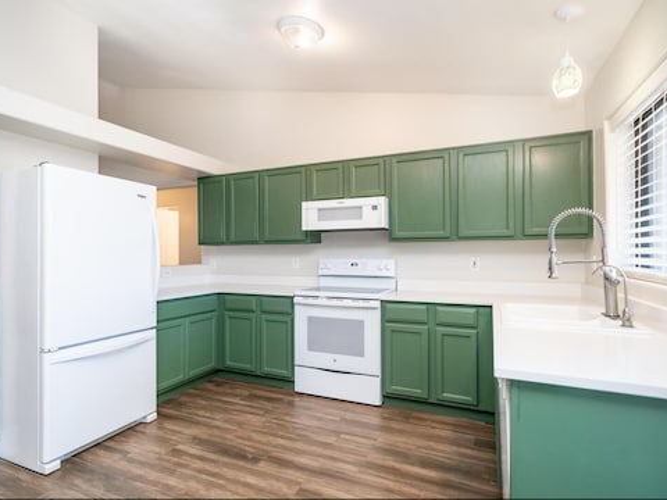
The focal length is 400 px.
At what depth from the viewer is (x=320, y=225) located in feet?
11.9

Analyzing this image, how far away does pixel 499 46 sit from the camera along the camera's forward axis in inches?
105

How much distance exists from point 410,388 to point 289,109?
2.88 m

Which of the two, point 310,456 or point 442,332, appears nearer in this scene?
point 310,456

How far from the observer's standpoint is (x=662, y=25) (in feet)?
6.43

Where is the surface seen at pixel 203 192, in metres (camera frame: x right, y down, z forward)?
(-1.39, -0.61, 4.17)

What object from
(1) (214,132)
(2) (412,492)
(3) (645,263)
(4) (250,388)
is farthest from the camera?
(1) (214,132)

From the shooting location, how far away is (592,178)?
295 cm

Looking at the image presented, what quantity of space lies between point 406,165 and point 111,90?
3.54m

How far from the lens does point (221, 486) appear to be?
198 centimetres

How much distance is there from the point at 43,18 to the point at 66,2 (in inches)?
7.7

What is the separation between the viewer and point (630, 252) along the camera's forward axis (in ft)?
8.52

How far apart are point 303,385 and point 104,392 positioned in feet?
5.06

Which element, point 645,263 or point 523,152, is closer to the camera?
point 645,263

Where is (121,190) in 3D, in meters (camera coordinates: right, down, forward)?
(-1.37, -0.38, 2.48)

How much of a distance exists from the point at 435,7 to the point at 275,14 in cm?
100

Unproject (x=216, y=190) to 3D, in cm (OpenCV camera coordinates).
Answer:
(-123, -62, 410)

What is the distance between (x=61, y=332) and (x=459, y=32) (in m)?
2.92

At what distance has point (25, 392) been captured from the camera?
2080mm

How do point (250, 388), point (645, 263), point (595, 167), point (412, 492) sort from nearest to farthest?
point (412, 492) → point (645, 263) → point (595, 167) → point (250, 388)

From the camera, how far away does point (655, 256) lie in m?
2.34

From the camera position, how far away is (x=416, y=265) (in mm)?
3651

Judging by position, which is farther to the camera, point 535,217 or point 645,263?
point 535,217
